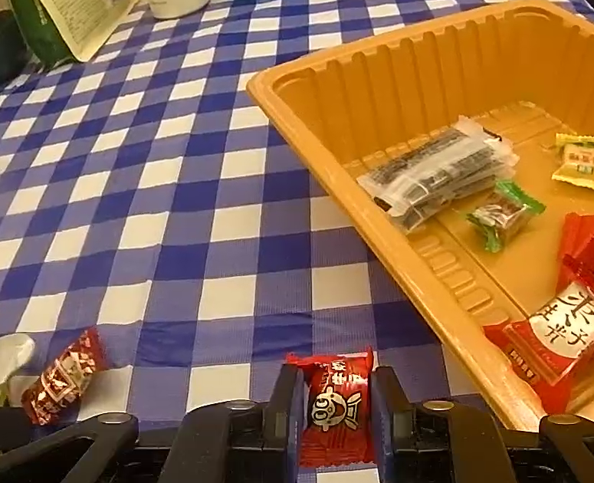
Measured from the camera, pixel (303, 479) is 8.4 inches away.
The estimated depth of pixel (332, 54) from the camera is 12.5 inches.
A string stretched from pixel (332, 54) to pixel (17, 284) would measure 9.2 inches.
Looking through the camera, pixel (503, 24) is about 13.4 inches away.
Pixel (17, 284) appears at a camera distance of 12.8 inches.
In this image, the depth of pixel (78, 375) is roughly 9.8 inches.
